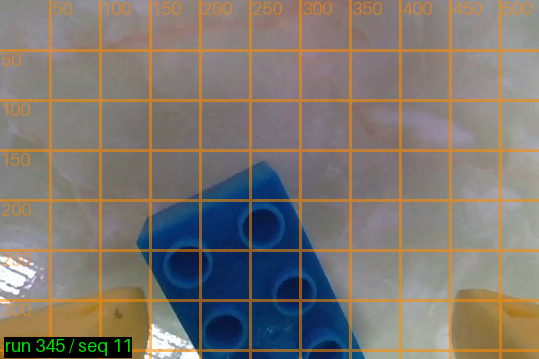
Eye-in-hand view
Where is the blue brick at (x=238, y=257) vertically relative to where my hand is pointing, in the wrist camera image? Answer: 0.8 centimetres up
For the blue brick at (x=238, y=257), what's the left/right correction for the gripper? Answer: 1.2 centimetres left
